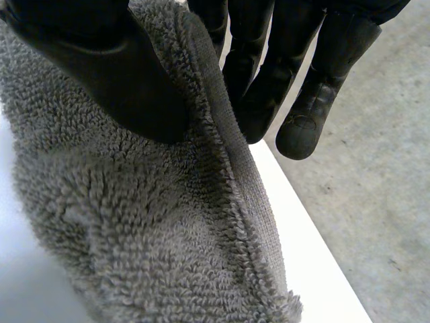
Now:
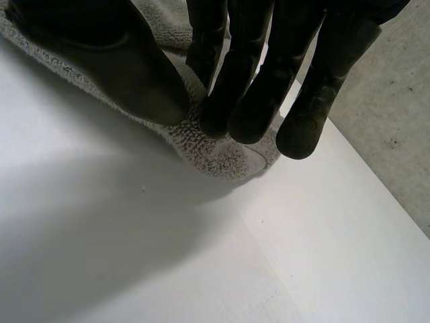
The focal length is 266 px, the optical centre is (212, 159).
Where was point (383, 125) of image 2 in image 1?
[320, 171]
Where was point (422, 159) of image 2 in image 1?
[349, 206]
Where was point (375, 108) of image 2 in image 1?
[314, 154]
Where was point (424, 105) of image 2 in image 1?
[353, 158]
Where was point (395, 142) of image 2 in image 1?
[328, 188]
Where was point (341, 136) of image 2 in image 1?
[283, 176]
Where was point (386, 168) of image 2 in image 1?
[319, 211]
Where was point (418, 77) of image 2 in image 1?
[350, 133]
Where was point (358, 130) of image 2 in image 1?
[298, 172]
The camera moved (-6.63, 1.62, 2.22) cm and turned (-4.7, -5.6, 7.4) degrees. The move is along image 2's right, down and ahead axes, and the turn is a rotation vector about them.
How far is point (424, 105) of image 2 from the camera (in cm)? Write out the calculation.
Same point in image 1: (353, 158)
Lens distortion: small
Without the rotation = (353, 158) rotated by (4.7, 5.6, -7.4) degrees = (386, 114)
Parallax in x = 386 − 424 = -38 px
Pixels from centre = 386 − 212 = 174 px
Depth = (focal length × move right − pixels from centre × move ahead) ÷ parallax = (266 × (-6.63) − 174 × 2.22) ÷ (-38) = (-1763.58 − 386.28) ÷ (-38) = -2149.86 ÷ (-38) = 56.6 cm
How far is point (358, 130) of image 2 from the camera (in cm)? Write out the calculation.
Same point in image 1: (298, 172)
Lens distortion: small
Without the rotation = (298, 172) rotated by (4.7, 5.6, -7.4) degrees = (327, 137)
Parallax in x = 327 − 358 = -31 px
Pixels from centre = 327 − 212 = 115 px
Depth = (focal length × move right − pixels from centre × move ahead) ÷ parallax = (266 × (-6.63) − 115 × 2.22) ÷ (-31) = (-1763.58 − 255.3) ÷ (-31) = -2018.88 ÷ (-31) = 65.1 cm
